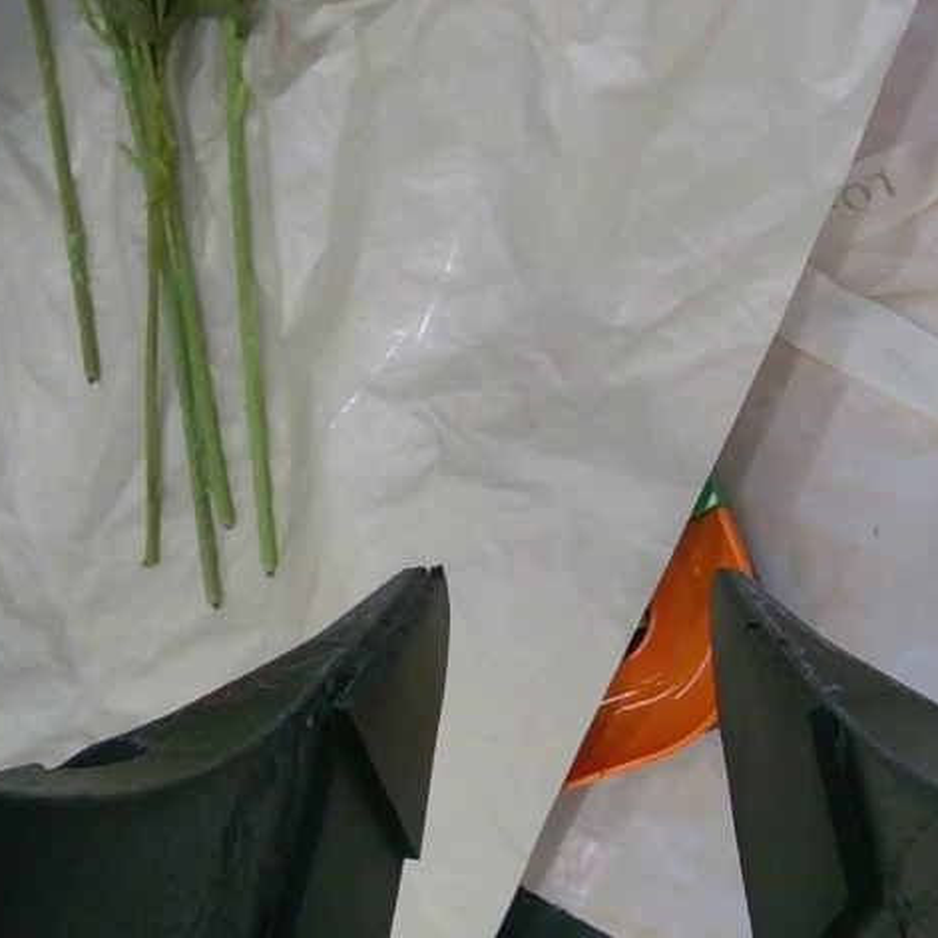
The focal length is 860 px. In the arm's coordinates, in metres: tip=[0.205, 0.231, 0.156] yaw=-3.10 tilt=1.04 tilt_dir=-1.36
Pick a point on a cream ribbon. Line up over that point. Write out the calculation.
Cream ribbon: pixel (877, 259)
Going straight down, the gripper lands at: (682, 589)
Offset right in the picture ≈ 0.063 m
Offset up in the picture ≈ 0.107 m
Picture right, in the arm's axes = (cos(yaw), sin(yaw)) = (cos(-3.10), sin(-3.10)) = (-0.999, -0.042)
Picture up, in the arm's axes = (-sin(yaw), cos(yaw)) = (0.042, -0.999)
Move = offset right · picture right + offset up · picture up = 0.063 · (-0.999, -0.042) + 0.107 · (0.042, -0.999) = (-0.058, -0.110) m
Goal = tip + move = (0.205, 0.231) + (-0.058, -0.110) = (0.147, 0.121) m
Distance to move = √((-0.058)² + (-0.110)²) = 0.124 m
Lined up to begin with (within 0.02 m)? 0.124 ≥ 0.02, so no
